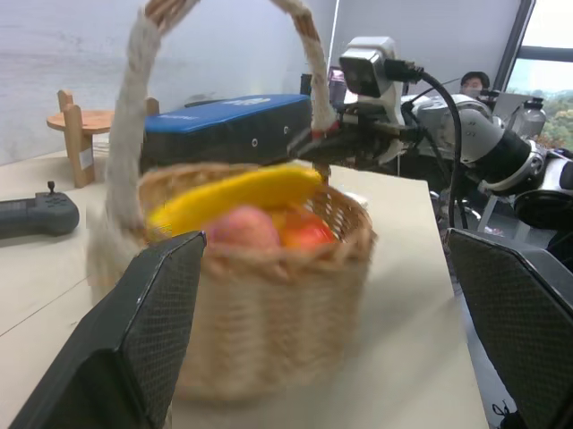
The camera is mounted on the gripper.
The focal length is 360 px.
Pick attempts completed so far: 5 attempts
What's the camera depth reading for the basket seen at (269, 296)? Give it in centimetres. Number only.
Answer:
18.5
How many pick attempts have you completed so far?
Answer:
5 attempts
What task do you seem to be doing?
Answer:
Handling a basket of fruit
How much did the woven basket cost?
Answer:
I can't tell the basket's price from this photo.
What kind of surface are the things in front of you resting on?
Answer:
They are on a light-coloured tabletop.
